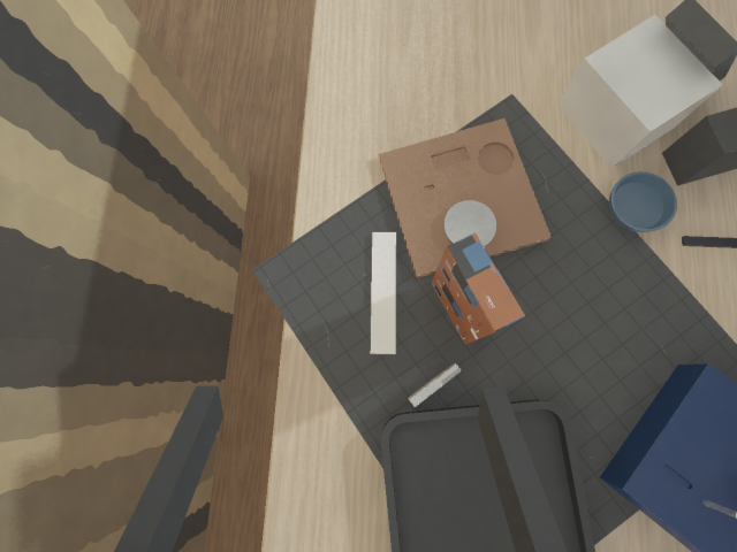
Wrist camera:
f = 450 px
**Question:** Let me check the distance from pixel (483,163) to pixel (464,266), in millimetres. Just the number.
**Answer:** 185

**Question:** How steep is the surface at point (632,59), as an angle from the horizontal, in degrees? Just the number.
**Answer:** 0

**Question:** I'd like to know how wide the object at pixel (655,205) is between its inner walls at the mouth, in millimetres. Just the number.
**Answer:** 54

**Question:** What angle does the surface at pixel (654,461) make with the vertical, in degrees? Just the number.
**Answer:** 90

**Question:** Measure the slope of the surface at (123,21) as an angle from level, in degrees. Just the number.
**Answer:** 90

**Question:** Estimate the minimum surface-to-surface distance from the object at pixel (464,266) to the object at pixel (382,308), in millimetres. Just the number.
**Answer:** 33

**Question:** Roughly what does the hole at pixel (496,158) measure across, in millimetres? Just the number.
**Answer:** 34

